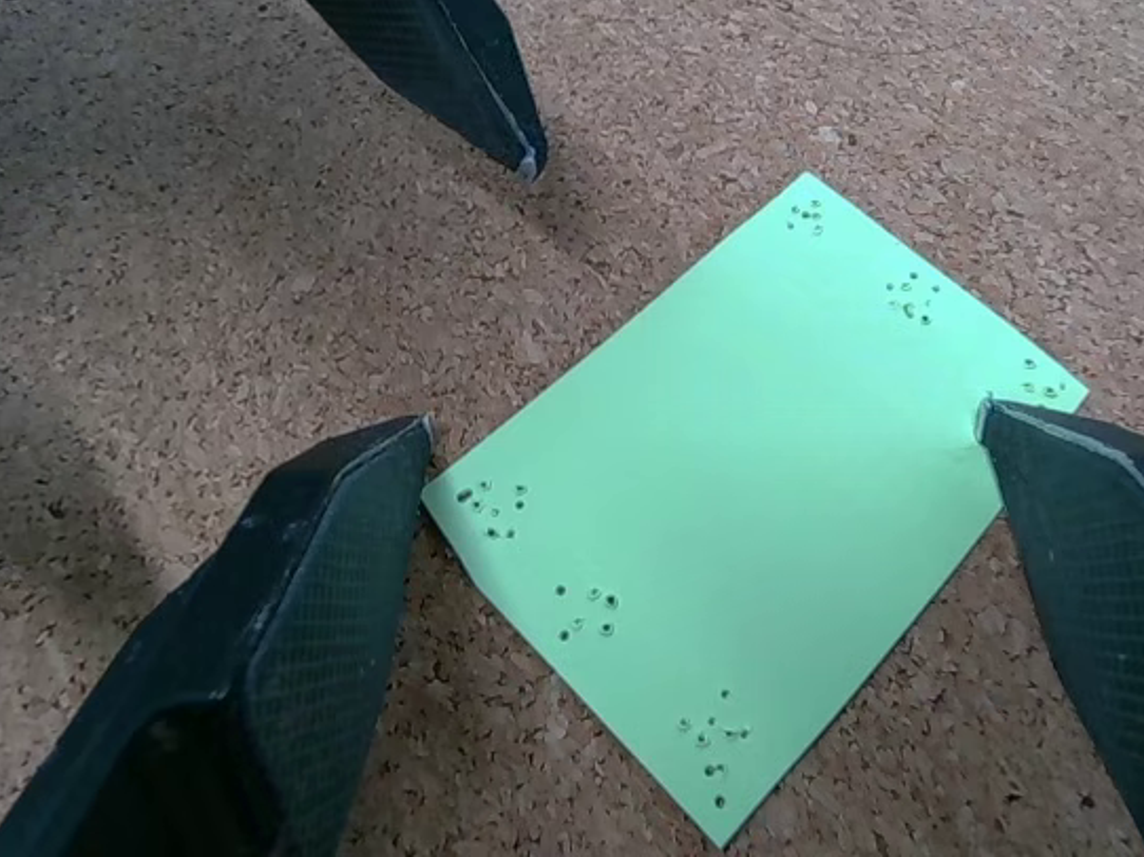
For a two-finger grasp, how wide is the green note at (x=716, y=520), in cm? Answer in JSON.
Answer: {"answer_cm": 5}
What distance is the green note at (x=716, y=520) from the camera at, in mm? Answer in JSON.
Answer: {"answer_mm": 100}
